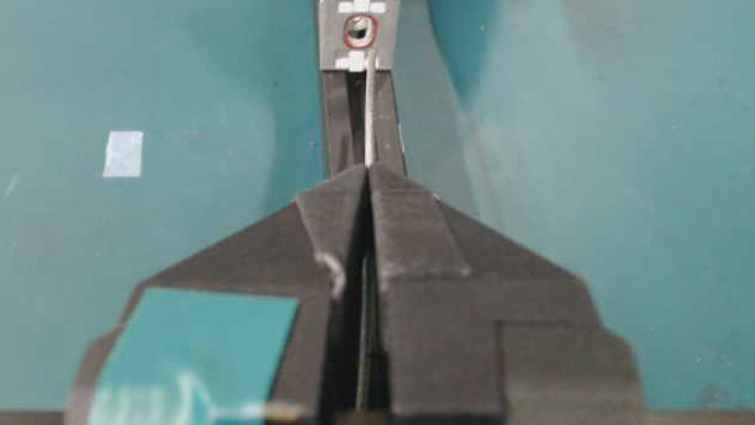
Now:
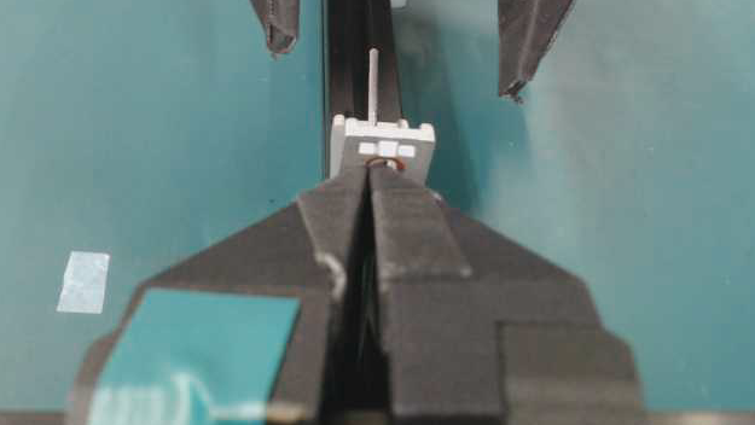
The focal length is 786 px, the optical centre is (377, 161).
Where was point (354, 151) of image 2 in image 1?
[335, 10]
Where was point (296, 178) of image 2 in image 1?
[295, 65]
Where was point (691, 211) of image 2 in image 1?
[643, 74]
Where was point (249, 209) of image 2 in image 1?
[256, 91]
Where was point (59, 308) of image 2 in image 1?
[104, 174]
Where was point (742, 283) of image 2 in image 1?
[687, 128]
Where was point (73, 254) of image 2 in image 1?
[111, 133]
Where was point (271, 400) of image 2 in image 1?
on the gripper
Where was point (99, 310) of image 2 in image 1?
[138, 174]
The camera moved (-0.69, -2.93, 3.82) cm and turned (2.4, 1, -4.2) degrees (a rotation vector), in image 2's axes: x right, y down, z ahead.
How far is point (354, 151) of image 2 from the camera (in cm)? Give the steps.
In image 1: (335, 10)
Lens distortion: small
Without the rotation = (335, 10) rotated by (-2.4, -1, 4.2) degrees = (331, 41)
Parallax in y = 41 - 151 = -110 px
Pixels from centre = 41 - 161 = -120 px
Depth = (focal length · move down - pixels from centre · move ahead) / parallax = (786 · (-2.93) - (-120) · 3.82) / (-110) = (-2302.98 - (-458.4)) / (-110) = -1844.58 / (-110) = 16.8 cm
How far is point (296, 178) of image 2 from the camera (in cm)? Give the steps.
In image 1: (295, 65)
Lens distortion: small
Without the rotation = (295, 65) rotated by (-2.4, -1, 4.2) degrees = (288, 92)
Parallax in y = 92 - 178 = -86 px
Pixels from centre = 92 - 161 = -69 px
Depth = (focal length · move down - pixels from centre · move ahead) / parallax = (786 · (-2.93) - (-69) · 3.82) / (-86) = (-2302.98 - (-263.58)) / (-86) = -2039.4 / (-86) = 23.7 cm
